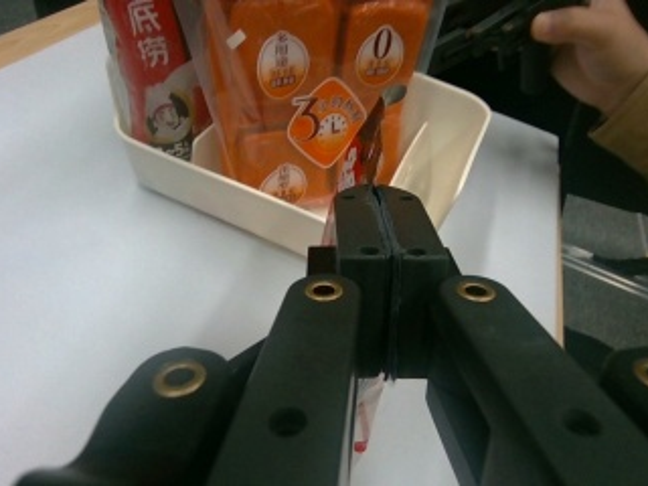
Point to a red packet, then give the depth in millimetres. (152, 69), 270mm
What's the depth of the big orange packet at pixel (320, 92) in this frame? 271mm.
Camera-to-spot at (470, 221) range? I'd estimate 366mm.
